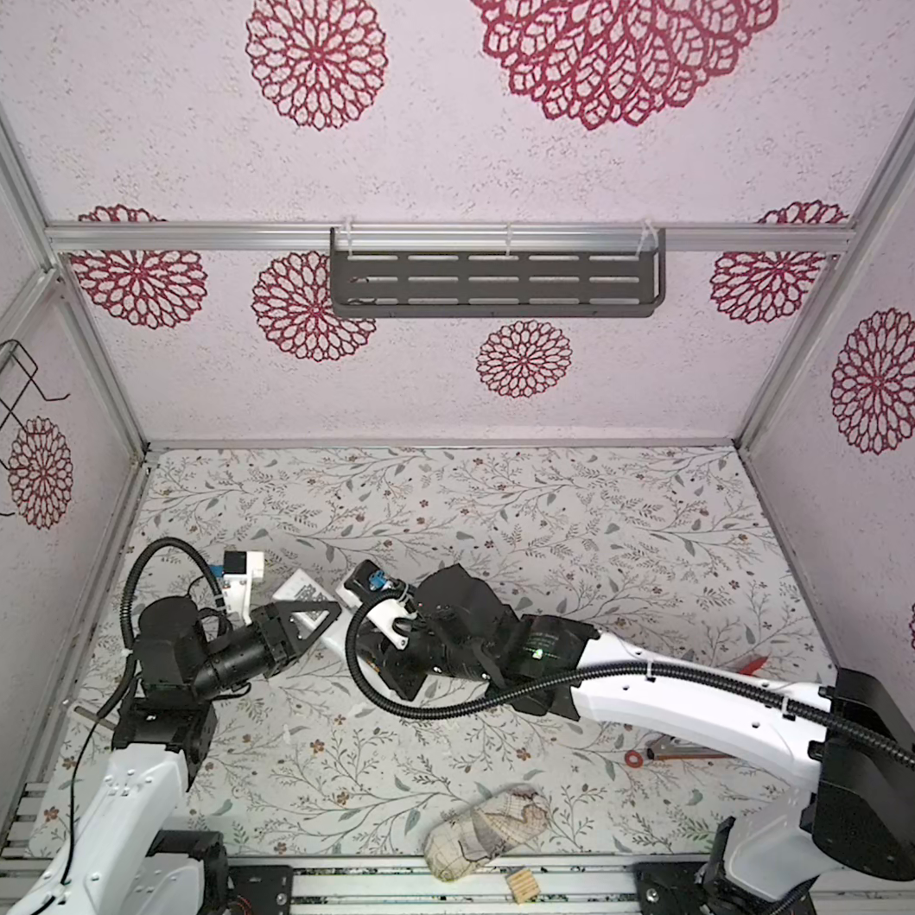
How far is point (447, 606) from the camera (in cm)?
56.1
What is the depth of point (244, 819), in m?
0.812
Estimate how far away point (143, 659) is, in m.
0.606
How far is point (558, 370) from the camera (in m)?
1.172
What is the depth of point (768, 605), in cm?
101.3
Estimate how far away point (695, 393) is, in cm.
120.8
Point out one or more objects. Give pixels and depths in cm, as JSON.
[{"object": "crumpled patterned cloth", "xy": [499, 822], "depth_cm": 77.7}]
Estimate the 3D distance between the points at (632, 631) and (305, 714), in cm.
50.3
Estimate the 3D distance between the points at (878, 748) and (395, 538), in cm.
77.0
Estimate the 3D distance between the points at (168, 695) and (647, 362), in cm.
95.0
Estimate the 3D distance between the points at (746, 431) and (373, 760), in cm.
93.2
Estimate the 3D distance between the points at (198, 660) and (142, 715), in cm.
7.3
